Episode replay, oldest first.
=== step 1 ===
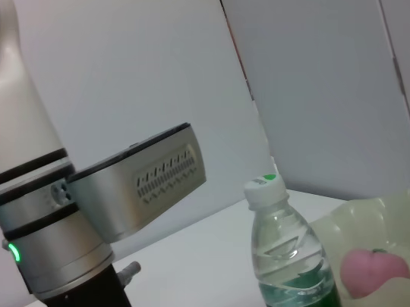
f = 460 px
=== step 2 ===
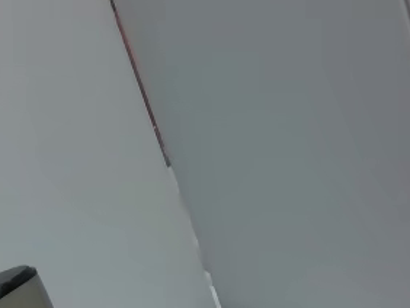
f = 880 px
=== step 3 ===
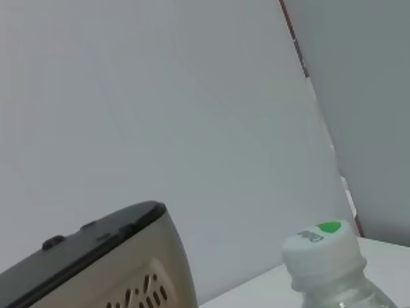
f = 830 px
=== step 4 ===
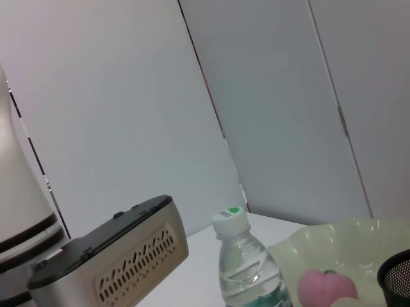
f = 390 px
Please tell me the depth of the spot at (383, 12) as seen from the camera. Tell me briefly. It's 45.5 cm away.
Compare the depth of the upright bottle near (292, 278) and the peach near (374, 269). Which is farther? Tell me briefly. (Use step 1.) the peach
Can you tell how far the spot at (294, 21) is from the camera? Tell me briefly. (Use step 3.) It's 90.4 cm away.
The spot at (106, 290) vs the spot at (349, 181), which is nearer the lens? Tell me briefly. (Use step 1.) The spot at (106, 290) is nearer.
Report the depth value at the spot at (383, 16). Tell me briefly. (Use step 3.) 74.2 cm from the camera.
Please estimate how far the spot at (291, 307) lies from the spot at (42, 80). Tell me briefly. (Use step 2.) It's about 33.1 cm.
